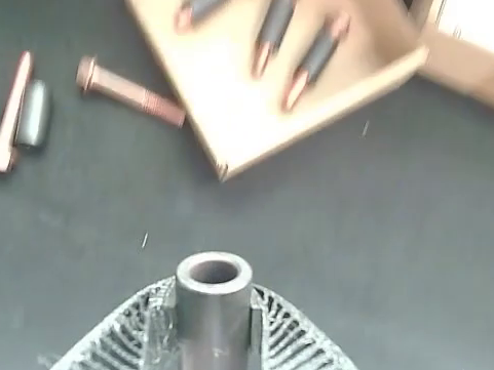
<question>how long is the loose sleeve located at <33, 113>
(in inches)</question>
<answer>Looks like 1.7 inches.</answer>
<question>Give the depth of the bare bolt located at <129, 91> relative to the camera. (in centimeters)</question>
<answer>About 31.5 centimeters from the camera.</answer>
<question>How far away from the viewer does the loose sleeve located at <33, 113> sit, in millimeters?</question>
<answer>Approximately 298 millimeters.</answer>
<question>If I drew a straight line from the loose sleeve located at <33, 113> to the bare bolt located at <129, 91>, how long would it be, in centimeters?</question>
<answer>approx 6.3 centimeters</answer>
